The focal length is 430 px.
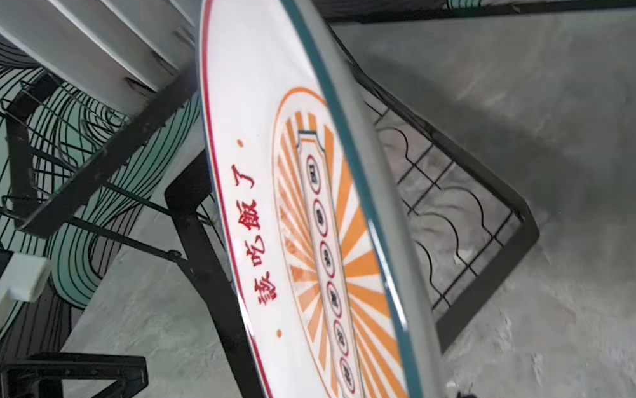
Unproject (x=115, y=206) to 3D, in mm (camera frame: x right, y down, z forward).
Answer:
(-309, 8, 820)

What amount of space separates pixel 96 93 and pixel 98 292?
48.2cm

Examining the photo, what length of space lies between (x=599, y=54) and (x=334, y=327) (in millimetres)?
422

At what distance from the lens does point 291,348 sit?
0.229 m

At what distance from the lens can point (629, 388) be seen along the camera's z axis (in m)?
0.285

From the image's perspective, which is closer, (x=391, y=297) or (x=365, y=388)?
(x=391, y=297)

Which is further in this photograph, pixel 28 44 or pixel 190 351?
pixel 190 351

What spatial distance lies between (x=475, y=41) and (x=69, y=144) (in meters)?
0.617

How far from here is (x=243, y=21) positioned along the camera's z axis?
158 mm

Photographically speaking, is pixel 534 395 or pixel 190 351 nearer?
pixel 534 395

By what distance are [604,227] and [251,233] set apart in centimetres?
30.1

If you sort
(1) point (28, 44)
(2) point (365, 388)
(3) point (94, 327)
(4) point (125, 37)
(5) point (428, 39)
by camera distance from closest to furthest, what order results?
(2) point (365, 388), (1) point (28, 44), (4) point (125, 37), (5) point (428, 39), (3) point (94, 327)

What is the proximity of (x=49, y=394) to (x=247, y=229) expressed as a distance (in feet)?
0.701

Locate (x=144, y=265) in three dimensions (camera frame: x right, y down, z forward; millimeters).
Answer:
(-234, 87, 723)

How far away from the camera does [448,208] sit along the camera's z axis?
0.420m

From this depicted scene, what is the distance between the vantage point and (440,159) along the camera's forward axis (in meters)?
0.452

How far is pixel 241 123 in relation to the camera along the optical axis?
0.207m

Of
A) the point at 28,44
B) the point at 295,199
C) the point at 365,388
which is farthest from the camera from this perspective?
the point at 28,44

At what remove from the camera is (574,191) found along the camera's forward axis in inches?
14.40

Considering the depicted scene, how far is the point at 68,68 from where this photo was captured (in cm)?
33.2

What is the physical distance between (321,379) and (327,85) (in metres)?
0.166

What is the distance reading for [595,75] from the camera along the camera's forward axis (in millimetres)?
398

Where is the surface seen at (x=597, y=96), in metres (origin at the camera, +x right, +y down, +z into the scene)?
(0.291, -0.101, 0.388)
